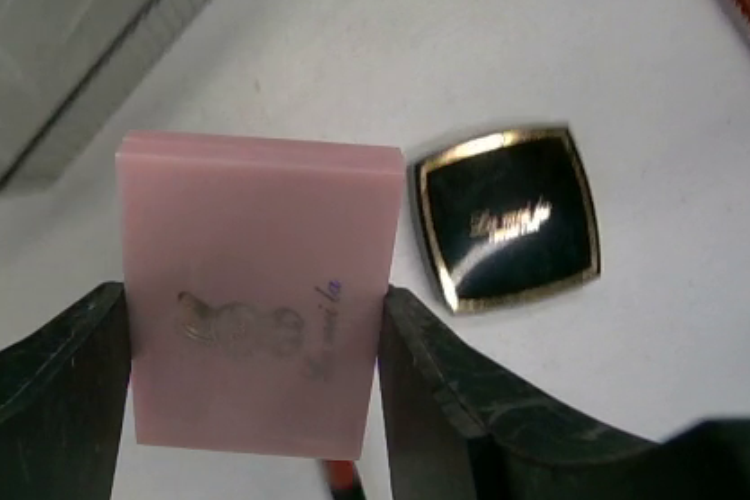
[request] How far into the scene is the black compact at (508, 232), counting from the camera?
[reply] About 27 cm from the camera.
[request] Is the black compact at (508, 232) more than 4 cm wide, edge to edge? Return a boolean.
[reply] true
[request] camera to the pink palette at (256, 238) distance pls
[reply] Approximately 14 cm.
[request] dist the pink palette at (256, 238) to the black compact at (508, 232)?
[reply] Best guess: 16 cm.
